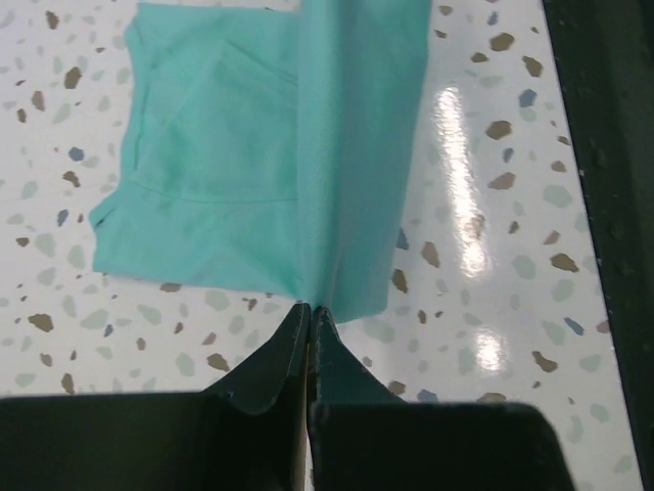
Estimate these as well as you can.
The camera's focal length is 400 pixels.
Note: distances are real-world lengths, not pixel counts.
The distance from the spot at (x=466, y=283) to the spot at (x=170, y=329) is 238 millimetres.
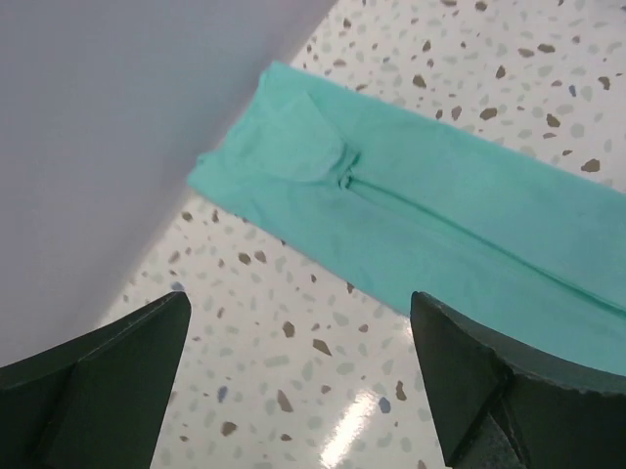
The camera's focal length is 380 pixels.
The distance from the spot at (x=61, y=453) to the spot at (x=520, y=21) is 617 millimetres.
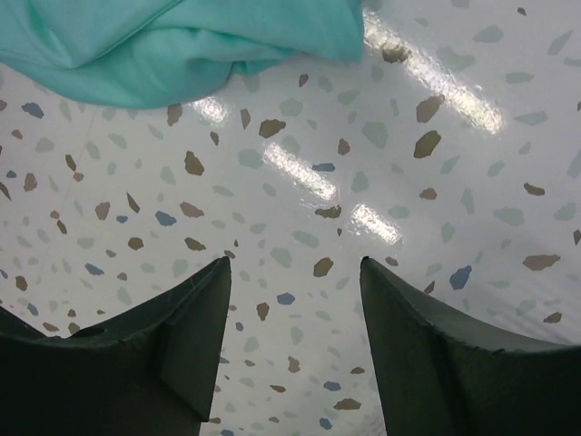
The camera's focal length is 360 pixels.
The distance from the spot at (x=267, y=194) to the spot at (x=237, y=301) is 104 millimetres.
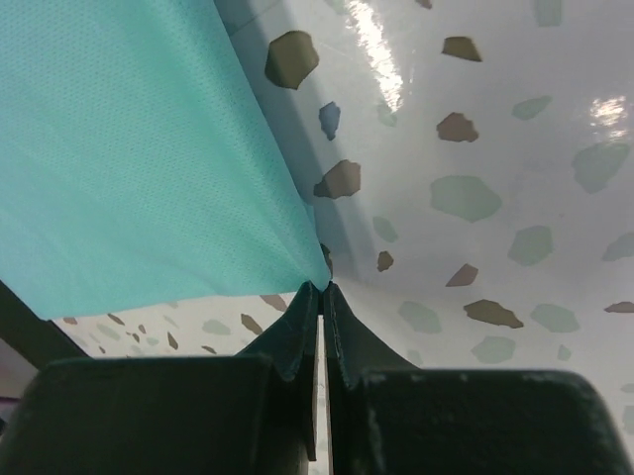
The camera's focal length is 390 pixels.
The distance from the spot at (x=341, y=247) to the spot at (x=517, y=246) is 61 millimetres.
